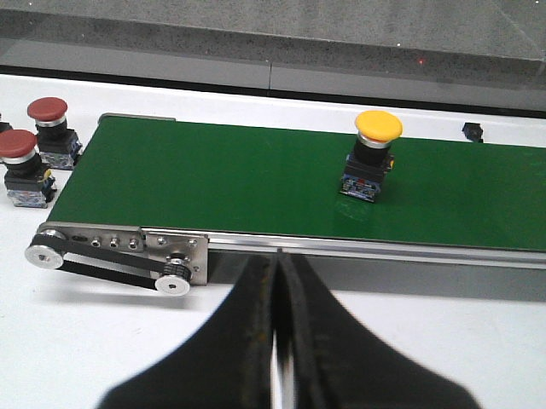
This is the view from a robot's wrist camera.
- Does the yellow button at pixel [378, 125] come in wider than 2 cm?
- yes
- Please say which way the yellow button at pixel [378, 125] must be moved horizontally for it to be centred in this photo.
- left
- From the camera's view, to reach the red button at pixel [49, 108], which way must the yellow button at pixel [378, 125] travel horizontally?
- left
